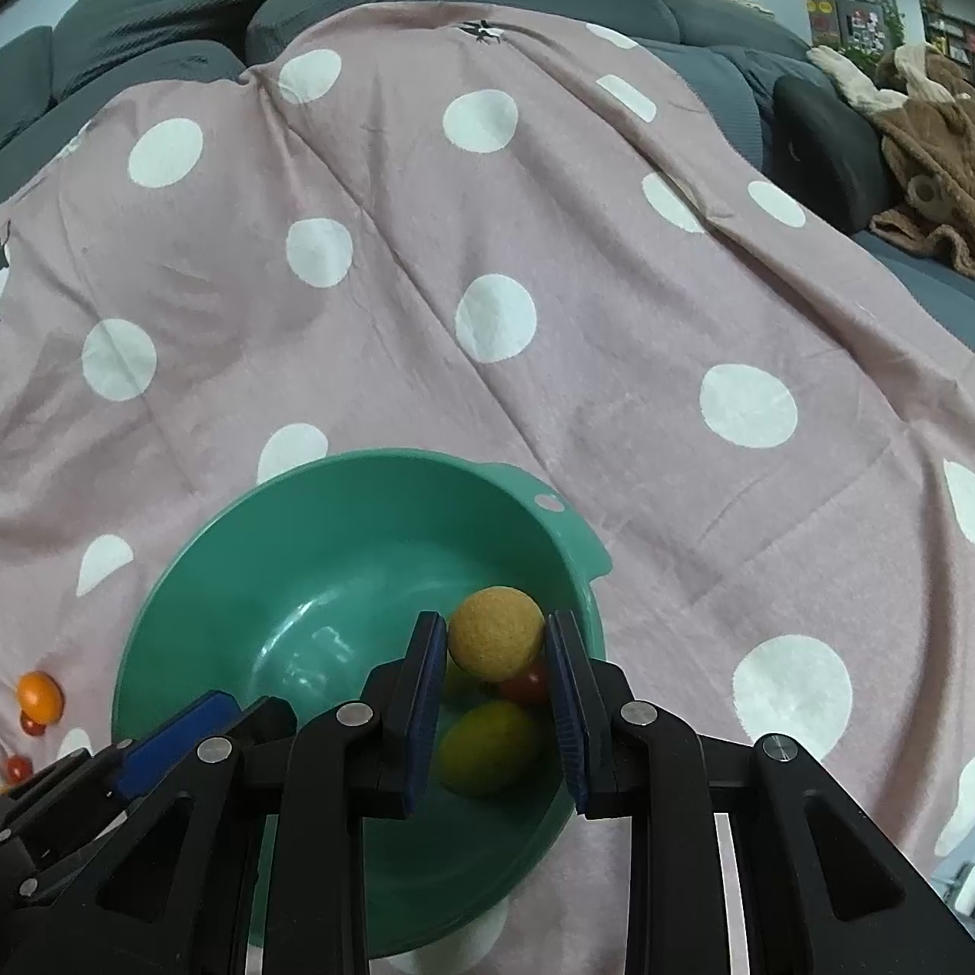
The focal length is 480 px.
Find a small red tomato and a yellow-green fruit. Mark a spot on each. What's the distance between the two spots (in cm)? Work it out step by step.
Small red tomato: at (528, 688), depth ≈ 16.7 cm
Yellow-green fruit: at (499, 622), depth ≈ 11.6 cm
Offset across the image ≈ 4.1 cm
Depth offset = 16.7 − 11.6 = 5.1 cm
Distance = √(offset across the image² + depth offset²) = √(4.1² + 5.1²) = 6.5 cm
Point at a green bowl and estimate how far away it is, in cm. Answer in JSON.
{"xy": [306, 585], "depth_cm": 23.9}
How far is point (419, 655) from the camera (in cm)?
9.8
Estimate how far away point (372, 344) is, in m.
0.367
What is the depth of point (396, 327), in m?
0.361
